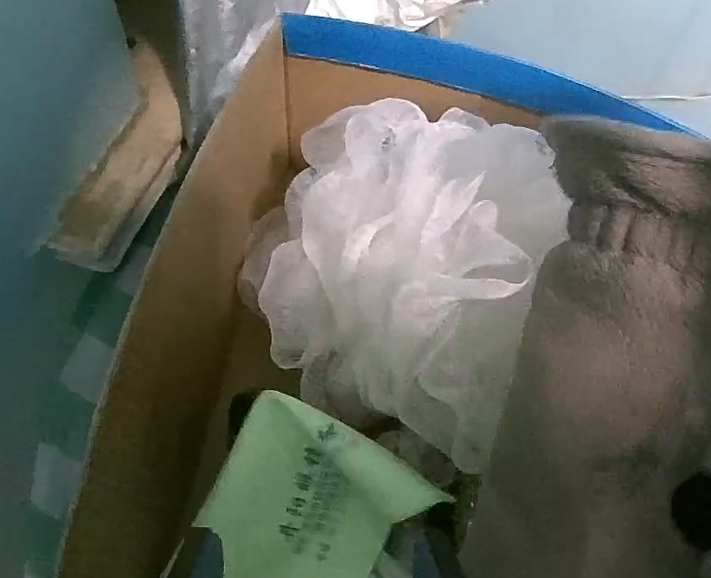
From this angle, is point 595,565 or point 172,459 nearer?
point 595,565

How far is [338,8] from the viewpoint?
0.39 metres

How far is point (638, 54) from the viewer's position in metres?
1.06

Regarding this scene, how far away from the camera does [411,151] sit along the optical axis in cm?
15.3

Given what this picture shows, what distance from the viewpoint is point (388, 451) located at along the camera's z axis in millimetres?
183

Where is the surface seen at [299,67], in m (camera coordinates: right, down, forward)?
(-0.024, -0.107, 0.236)

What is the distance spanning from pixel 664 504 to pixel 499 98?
0.18 metres

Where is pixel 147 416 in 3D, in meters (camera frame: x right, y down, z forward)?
(-0.066, 0.039, 0.155)

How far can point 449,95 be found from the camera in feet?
0.76

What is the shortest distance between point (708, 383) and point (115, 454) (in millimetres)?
161

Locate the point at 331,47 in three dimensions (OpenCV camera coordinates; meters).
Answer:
(-0.009, -0.112, 0.224)

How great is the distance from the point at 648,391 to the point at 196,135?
25.4cm

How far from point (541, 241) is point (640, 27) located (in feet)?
3.97

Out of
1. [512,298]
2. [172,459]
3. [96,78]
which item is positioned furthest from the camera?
[96,78]

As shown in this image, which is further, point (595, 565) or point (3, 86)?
point (3, 86)

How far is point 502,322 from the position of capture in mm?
138

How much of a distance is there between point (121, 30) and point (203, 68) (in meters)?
0.05

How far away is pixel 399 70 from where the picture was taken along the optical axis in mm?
228

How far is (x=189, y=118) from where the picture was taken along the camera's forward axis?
0.27m

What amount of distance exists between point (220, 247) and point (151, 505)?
0.331 feet

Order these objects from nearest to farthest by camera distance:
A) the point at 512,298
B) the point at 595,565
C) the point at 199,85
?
the point at 595,565
the point at 512,298
the point at 199,85

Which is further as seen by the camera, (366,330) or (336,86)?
(336,86)

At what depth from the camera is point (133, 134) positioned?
0.893 feet
